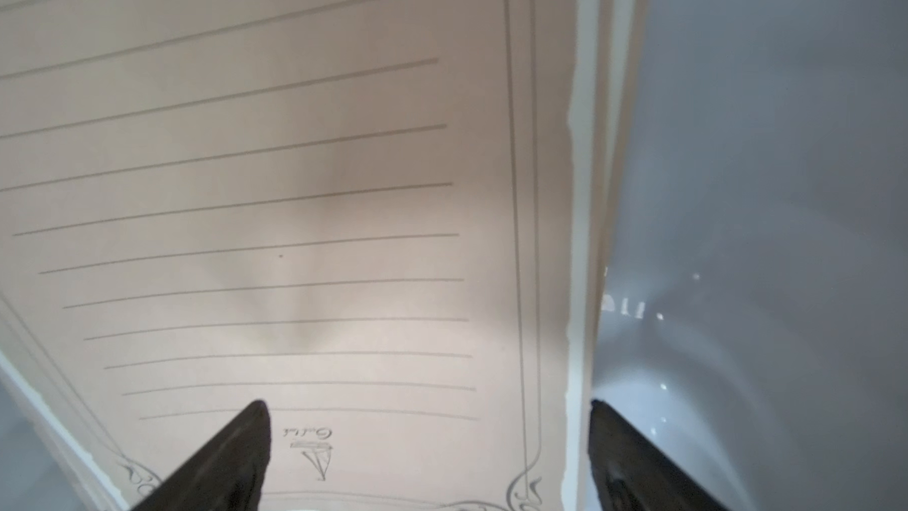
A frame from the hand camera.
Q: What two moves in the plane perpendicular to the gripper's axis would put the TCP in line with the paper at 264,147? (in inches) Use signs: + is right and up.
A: [-1.5, 2.7]
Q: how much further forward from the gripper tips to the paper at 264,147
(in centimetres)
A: 1.3
